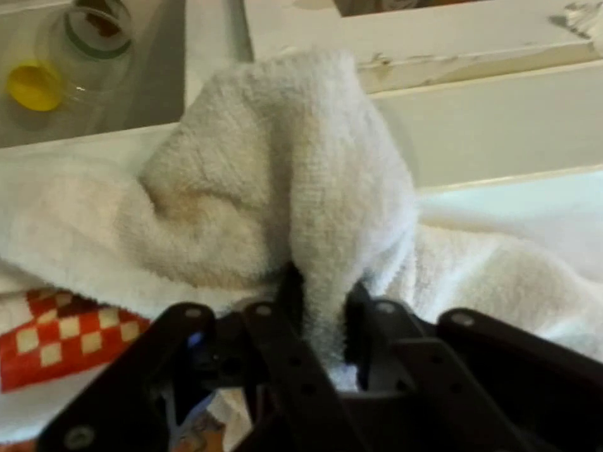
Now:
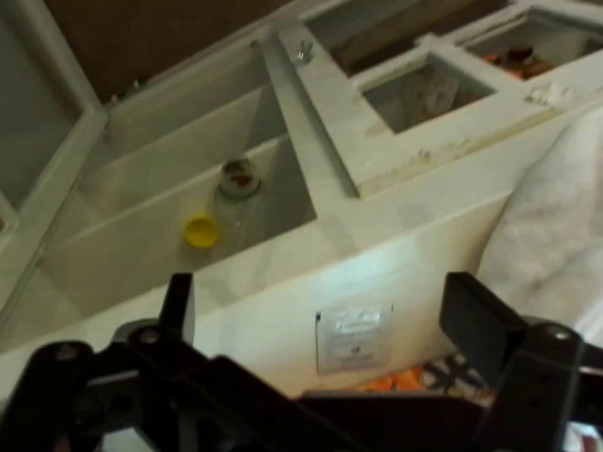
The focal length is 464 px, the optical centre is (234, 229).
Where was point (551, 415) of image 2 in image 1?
on the gripper
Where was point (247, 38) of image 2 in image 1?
out of view
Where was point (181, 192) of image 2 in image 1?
[8, 18]
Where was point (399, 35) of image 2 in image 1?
out of view
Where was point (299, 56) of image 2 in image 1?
out of view
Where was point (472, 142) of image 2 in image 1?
[460, 64]
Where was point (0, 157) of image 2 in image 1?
out of view
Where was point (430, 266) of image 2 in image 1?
hidden
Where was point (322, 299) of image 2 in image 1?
hidden
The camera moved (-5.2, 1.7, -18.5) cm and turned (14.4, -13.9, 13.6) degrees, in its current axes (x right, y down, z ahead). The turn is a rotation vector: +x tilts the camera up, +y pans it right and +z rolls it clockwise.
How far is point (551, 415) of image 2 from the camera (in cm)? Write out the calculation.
Same point in image 1: it moves with the camera, so can't triangulate
Estimated depth ≈ 8.1 cm
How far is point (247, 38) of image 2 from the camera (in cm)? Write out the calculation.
Same point in image 1: out of view, so can't triangulate
Estimated depth ≈ 122.5 cm
